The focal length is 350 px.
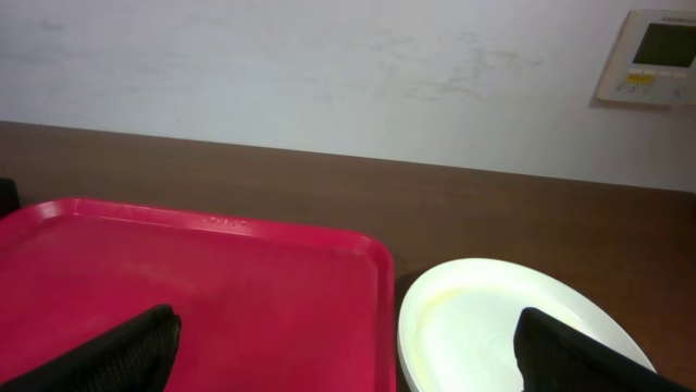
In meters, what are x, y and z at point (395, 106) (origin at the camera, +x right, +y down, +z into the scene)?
(0.083, -0.146, 0.582)

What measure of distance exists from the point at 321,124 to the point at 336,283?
13.14 inches

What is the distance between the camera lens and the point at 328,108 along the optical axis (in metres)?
0.59

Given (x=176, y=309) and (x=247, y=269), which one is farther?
(x=247, y=269)

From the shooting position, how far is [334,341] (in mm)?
288

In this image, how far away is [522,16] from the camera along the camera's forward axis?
0.51 m

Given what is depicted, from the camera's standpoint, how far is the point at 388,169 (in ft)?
1.94

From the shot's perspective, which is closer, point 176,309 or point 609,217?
point 176,309

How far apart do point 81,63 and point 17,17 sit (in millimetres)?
106

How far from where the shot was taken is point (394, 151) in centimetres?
61.9

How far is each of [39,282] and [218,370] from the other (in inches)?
7.82

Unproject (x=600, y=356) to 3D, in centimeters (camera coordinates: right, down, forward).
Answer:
(4.9, 3.1, 6.6)

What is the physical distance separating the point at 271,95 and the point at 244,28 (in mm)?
107

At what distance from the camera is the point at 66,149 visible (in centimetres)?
56.1

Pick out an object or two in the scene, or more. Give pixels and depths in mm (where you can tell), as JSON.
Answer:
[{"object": "plate", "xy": [511, 326]}, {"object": "small wall panel", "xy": [661, 54], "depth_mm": 507}]

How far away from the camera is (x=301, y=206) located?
468 mm

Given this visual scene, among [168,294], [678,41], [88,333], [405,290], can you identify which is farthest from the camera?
[678,41]

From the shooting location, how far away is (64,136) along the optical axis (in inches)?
23.90
